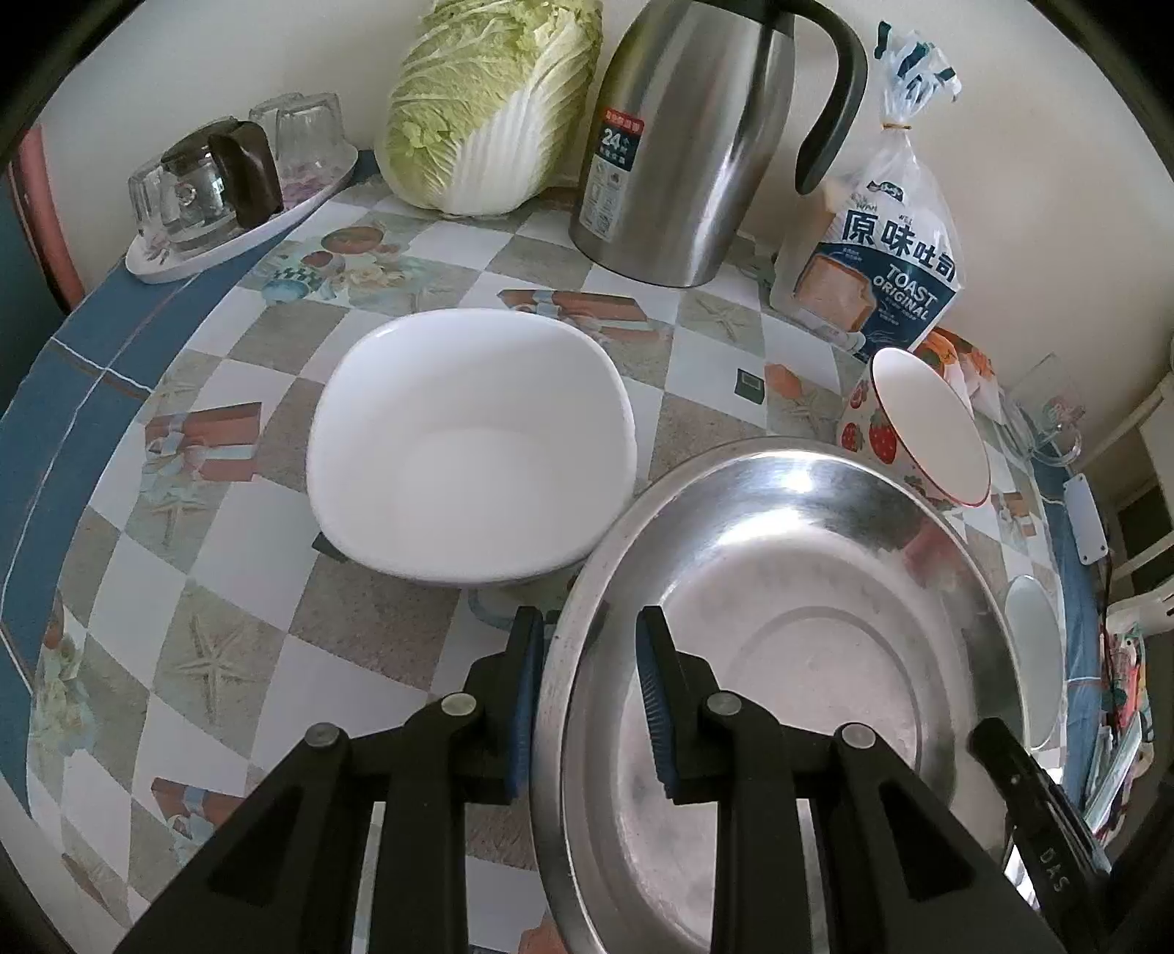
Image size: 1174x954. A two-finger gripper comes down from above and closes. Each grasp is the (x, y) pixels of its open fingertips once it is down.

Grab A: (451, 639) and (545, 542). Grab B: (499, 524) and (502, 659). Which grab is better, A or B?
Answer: B

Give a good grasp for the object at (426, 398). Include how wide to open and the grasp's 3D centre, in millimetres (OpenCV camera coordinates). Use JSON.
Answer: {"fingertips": [[294, 490], [409, 479]], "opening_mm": 48, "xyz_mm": [-89, -7, 155]}

